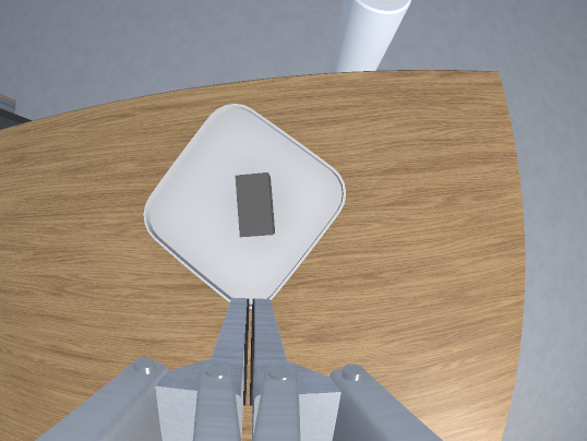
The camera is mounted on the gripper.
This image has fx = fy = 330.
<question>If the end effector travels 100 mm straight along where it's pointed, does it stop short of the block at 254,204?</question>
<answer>yes</answer>
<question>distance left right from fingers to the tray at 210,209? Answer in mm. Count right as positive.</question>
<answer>-49</answer>
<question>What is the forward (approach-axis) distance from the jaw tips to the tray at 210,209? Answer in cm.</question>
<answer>26.0</answer>
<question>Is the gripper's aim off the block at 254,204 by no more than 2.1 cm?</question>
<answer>no</answer>
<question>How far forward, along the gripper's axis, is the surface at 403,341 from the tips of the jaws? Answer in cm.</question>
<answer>22.0</answer>
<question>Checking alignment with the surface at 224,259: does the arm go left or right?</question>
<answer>left</answer>
